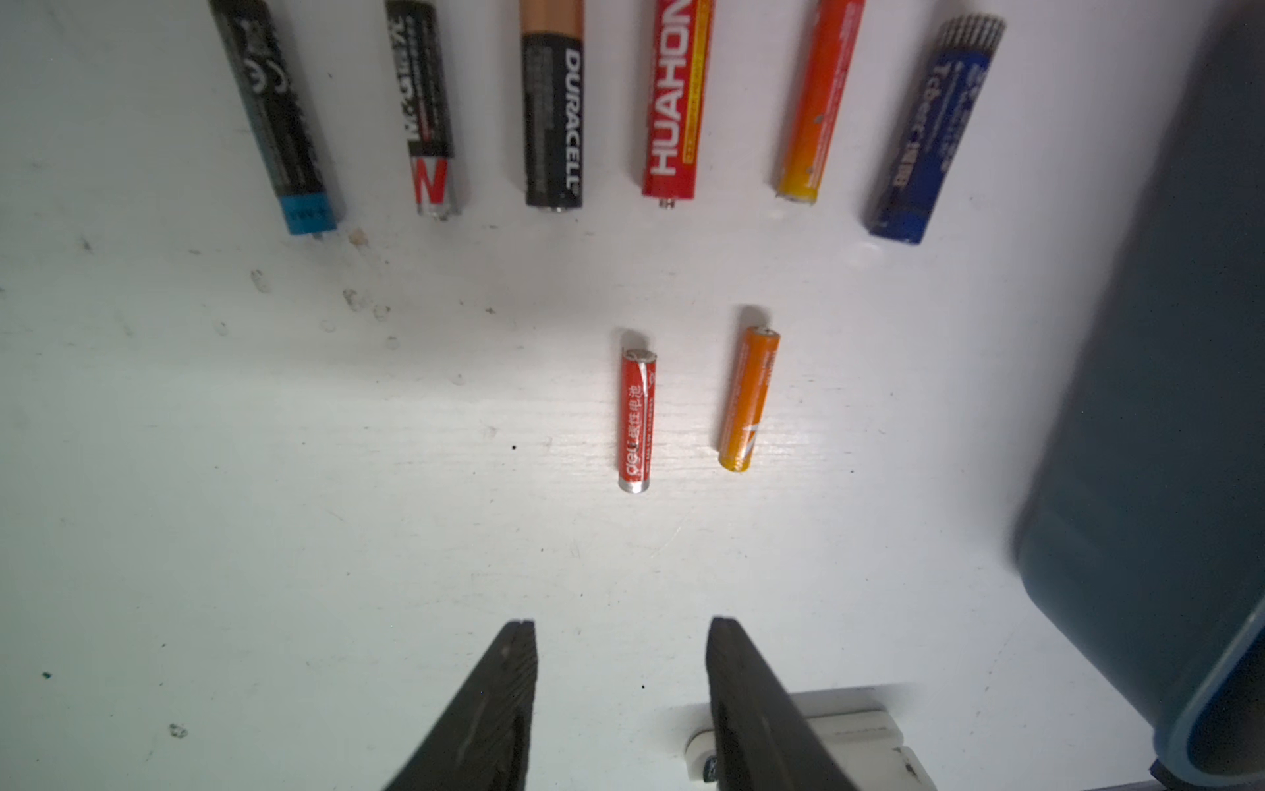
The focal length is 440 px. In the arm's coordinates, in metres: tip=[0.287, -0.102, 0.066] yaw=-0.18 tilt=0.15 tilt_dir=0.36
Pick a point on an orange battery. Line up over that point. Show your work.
Orange battery: pixel (748, 399)
Spot straight below the gripper: (605, 481)
Gap right in the picture ~ 0.042 m
Gap up in the picture ~ 0.029 m
Picture right, in the arm's axes = (cos(yaw), sin(yaw)) = (cos(-0.18), sin(-0.18)) = (0.984, -0.179)
Picture up, in the arm's axes = (-sin(yaw), cos(yaw)) = (0.179, 0.984)
Move = gap right * picture right + gap up * picture up = 0.042 * (0.984, -0.179) + 0.029 * (0.179, 0.984) = (0.047, 0.021) m
New position = tip + move = (0.287, -0.102) + (0.047, 0.021) = (0.334, -0.081) m
Length of the move = sqrt(0.047**2 + 0.021**2) = 0.051 m
Lined up before moving (within 0.02 m)? 0.051 >= 0.02, so no
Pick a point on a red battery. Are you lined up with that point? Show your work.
Red battery: pixel (637, 419)
Spot straight below the gripper: (605, 481)
Gap right in the picture ~ 0.008 m
Gap up in the picture ~ 0.026 m
Picture right, in the arm's axes = (cos(yaw), sin(yaw)) = (cos(-0.18), sin(-0.18)) = (0.984, -0.179)
Picture up, in the arm's axes = (-sin(yaw), cos(yaw)) = (0.179, 0.984)
Move = gap right * picture right + gap up * picture up = 0.008 * (0.984, -0.179) + 0.026 * (0.179, 0.984) = (0.013, 0.024) m
New position = tip + move = (0.287, -0.102) + (0.013, 0.024) = (0.300, -0.078) m
Length of the move = sqrt(0.013**2 + 0.024**2) = 0.027 m
Lined up (within 0.02 m)? 0.027 >= 0.02, so no
